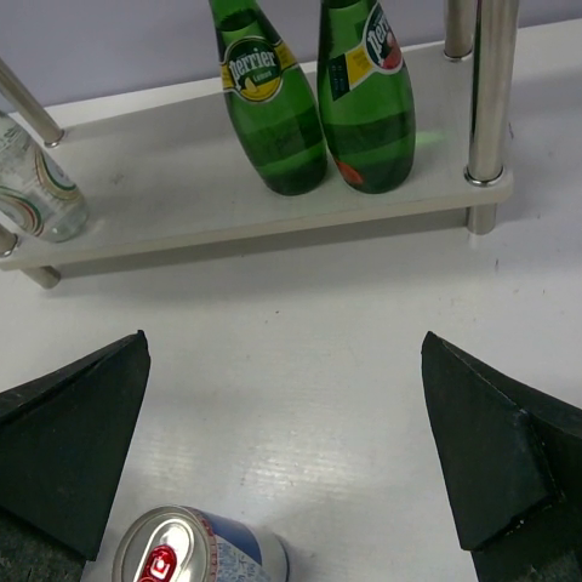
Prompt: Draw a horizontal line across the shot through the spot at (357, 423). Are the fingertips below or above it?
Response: above

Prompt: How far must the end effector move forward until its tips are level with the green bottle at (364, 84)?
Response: about 8.5 inches

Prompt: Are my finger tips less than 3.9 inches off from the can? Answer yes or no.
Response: no

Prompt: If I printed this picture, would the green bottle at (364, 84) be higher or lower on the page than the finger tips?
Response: higher

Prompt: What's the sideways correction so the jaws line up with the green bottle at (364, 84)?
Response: 1.8 inches right

